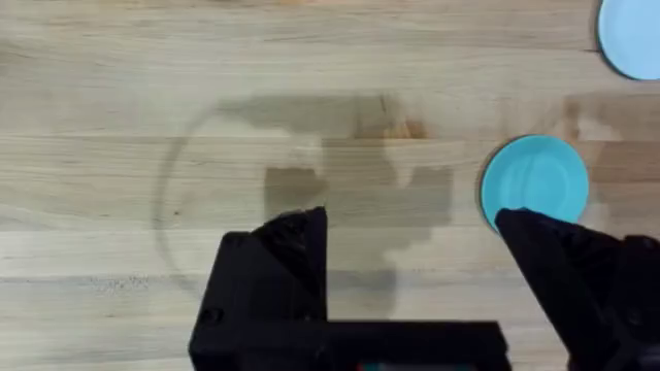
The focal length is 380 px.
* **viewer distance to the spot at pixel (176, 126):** 36.5 centimeters
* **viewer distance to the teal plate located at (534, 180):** 39.3 centimeters
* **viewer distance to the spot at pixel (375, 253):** 39.5 centimeters
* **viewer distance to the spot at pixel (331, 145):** 37.8 centimeters
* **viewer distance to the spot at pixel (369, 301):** 40.1 centimeters
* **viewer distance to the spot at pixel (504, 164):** 38.8 centimeters
